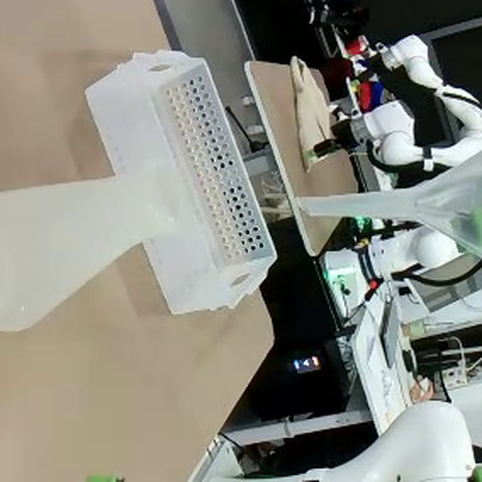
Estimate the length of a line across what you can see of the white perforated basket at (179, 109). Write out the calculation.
Real span: about 29.4 cm
Opposite edges: (136, 55), (233, 307)
Span in the image = sqrt((233 - 136)^2 + (307 - 55)^2) = 270 px
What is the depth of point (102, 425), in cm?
50.4
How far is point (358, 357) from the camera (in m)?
1.881
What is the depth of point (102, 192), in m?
0.362
